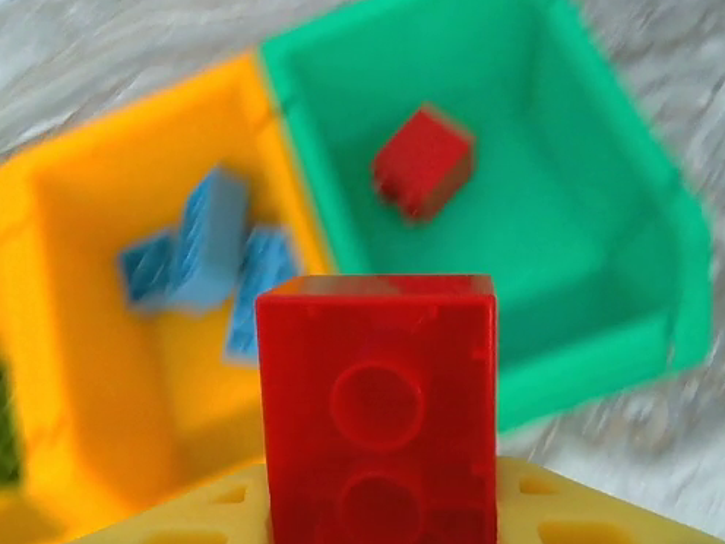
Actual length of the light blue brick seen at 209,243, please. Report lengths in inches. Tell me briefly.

About 2.8 in, I think.

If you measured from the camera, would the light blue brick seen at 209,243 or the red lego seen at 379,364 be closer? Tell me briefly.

The red lego.

